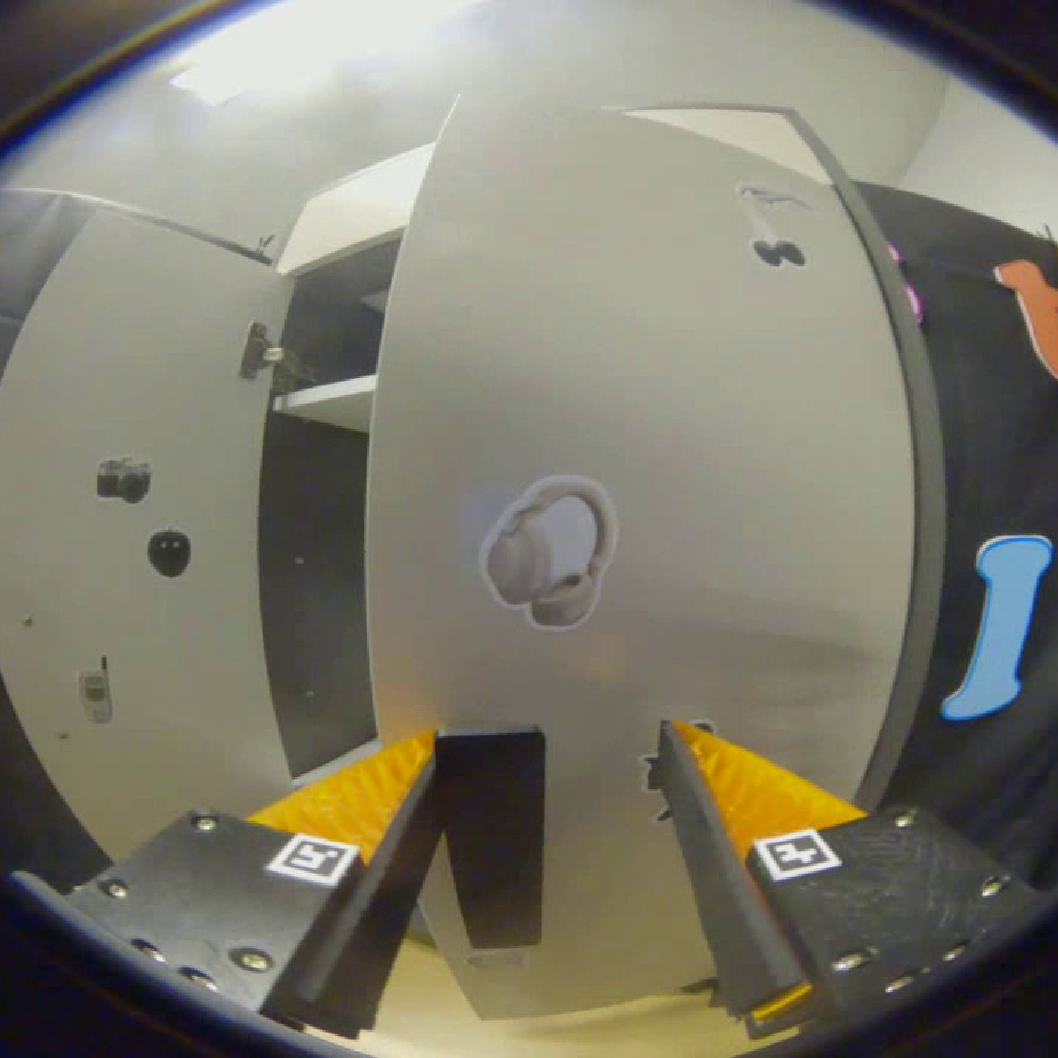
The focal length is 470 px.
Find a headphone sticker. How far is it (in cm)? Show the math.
Location: (537, 578)
Opposite edges: (490, 529), (606, 568)
Span in pixels = sqrt((606 - 490)**2 + (568 - 529)**2) = 122 px
True span ~ 4.1 cm
Distance from the camera = focal length * true span / span in pixels = 470 * 4.1 / 122 = 15.8 cm
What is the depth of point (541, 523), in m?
0.151
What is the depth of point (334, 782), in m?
0.102
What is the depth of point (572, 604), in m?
0.154
